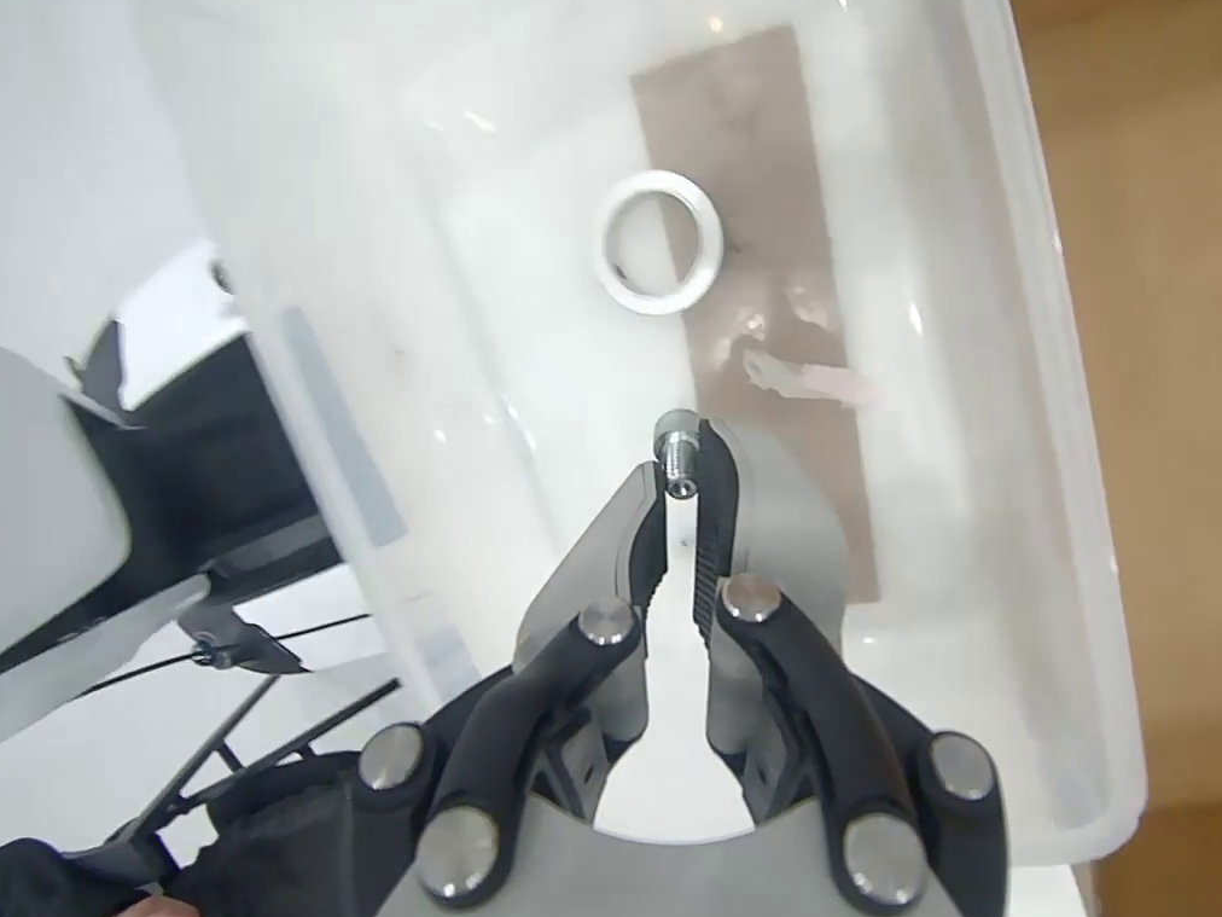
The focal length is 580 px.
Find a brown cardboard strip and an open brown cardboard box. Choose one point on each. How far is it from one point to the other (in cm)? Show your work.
Brown cardboard strip: pixel (767, 151), depth: about 20.5 cm
Open brown cardboard box: pixel (1203, 332), depth: about 18.3 cm
Offset in the image plane: about 15.4 cm
Depth offset = 20.5 - 18.3 = 2.2 cm
Total distance = sqrt(offset in the image plane^2 + depth offset^2) = sqrt(15.4^2 + 2.2^2) = 15.6 cm
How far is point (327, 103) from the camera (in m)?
0.20
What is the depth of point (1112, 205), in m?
0.18
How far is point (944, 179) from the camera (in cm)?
19.1
